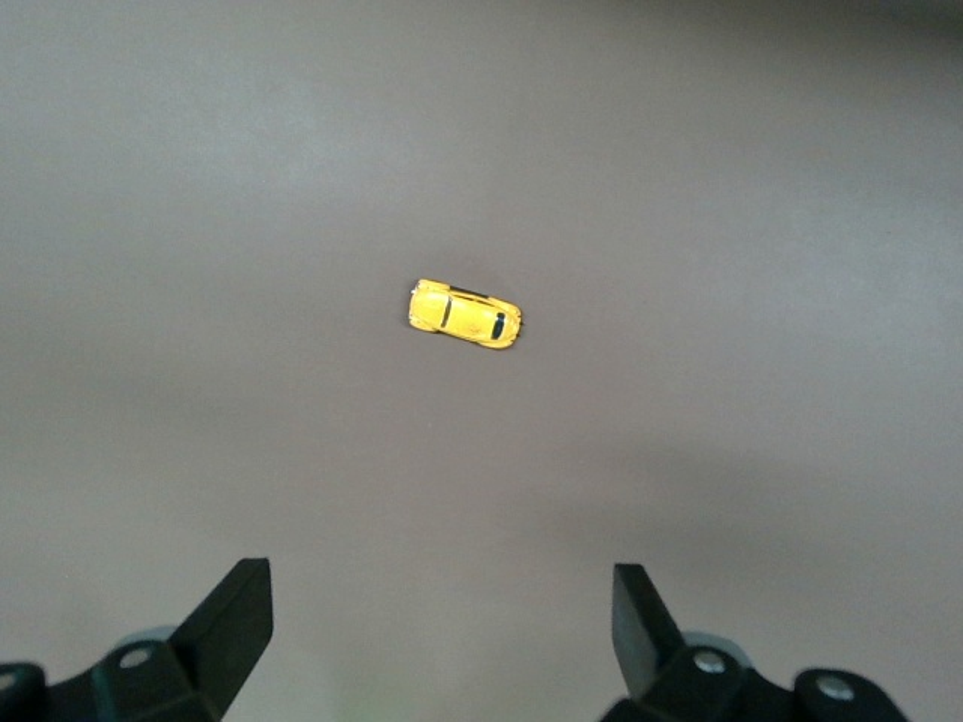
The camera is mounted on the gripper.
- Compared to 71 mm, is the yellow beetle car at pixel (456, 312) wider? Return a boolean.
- false
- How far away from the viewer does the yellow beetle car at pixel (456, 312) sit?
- 539 mm
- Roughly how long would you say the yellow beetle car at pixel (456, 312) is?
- 107 mm
